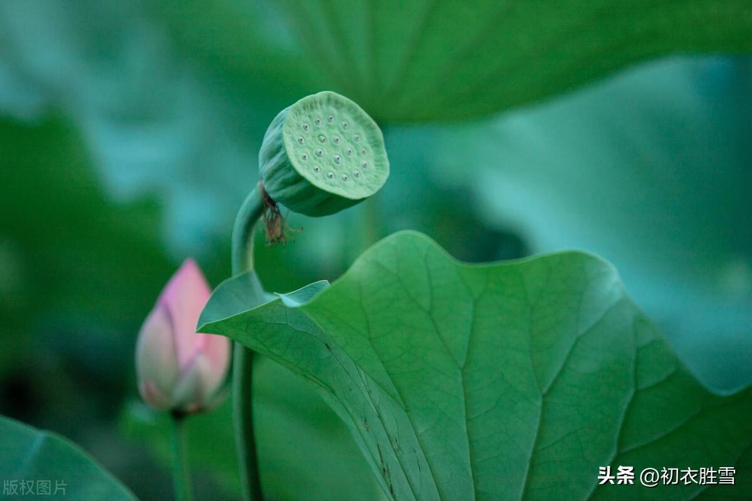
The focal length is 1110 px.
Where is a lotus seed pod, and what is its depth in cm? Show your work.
Location: (322, 155)
Edge pixels: (259, 170), (382, 140)
Apparent size = √((382 - 259)² + (170 - 140)²) = 127 px
Actual size ≈ 7.8 cm
Depth = focal length · actual size / apparent size = 1110 · 7.8 / 127 = 68.2 cm
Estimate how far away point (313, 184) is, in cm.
66.2
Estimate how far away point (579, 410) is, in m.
0.679
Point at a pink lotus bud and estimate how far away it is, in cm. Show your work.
Location: (181, 347)
Edge pixels: (180, 411), (187, 259)
Apparent size = √((187 - 180)² + (411 - 259)²) = 152 px
Actual size ≈ 11.4 cm
Depth = focal length · actual size / apparent size = 1110 · 11.4 / 152 = 83.2 cm
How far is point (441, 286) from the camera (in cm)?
66.1
